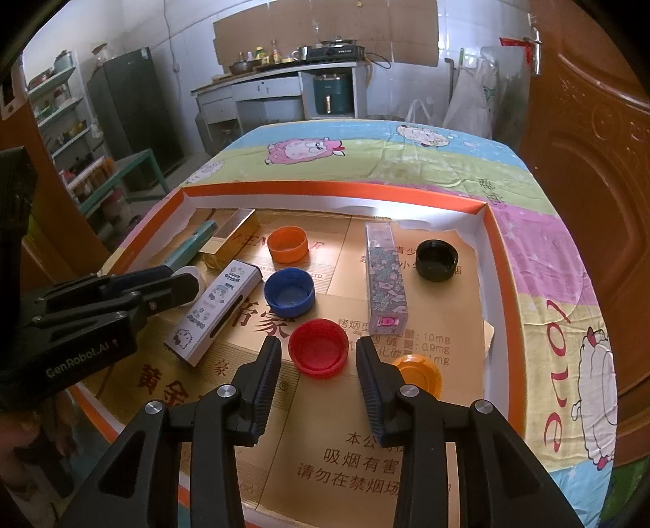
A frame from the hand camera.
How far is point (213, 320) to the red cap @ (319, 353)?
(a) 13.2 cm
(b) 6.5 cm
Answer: b
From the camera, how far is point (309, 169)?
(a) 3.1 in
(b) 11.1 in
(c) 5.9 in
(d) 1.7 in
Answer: b
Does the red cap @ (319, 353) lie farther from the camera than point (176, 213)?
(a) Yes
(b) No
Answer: b
